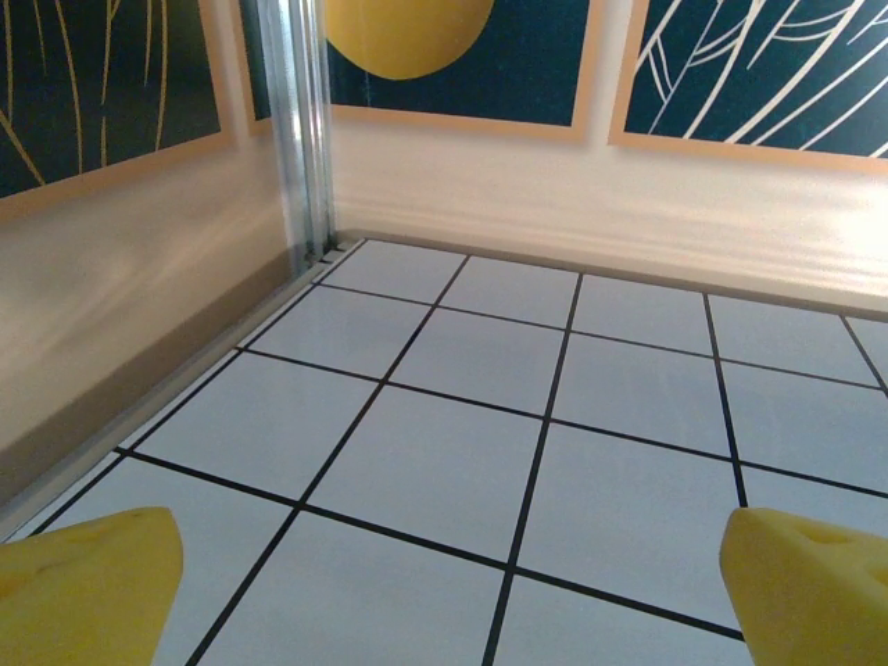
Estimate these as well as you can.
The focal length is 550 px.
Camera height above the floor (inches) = 8.0
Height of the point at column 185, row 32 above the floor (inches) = 6.9
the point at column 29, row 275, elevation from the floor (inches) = 2.6
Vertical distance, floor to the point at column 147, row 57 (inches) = 6.4
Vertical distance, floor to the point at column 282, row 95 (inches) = 4.9
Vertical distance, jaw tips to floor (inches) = 4.9
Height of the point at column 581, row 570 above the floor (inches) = 0.0
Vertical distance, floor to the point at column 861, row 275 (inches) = 0.9
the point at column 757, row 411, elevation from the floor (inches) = 0.0
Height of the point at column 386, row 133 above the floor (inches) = 3.6
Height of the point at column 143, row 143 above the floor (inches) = 4.5
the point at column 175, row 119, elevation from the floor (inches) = 4.9
